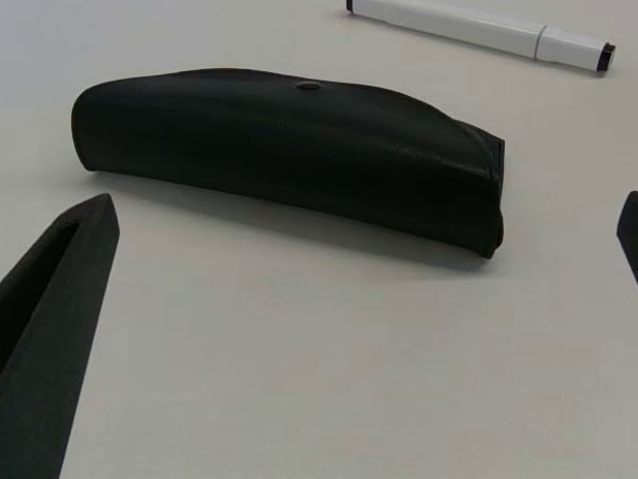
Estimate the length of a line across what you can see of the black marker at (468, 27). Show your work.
Physical size ≈ 15.7 cm
Edges: (346, 0), (613, 59)
Size in pixels = √((613 − 346)² + (59 − 0)²) = 273 px
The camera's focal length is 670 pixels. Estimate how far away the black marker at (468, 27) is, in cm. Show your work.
Depth = focal length × physical size ÷ size in pixels = 670 × 15.7 ÷ 273 = 38.5 cm
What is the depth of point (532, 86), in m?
0.34
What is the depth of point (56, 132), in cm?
32.9
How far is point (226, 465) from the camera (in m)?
0.19
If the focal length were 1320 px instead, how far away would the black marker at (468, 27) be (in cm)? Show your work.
Depth = focal length × physical size ÷ size in pixels = 1320 × 15.7 ÷ 273 = 75.9 cm
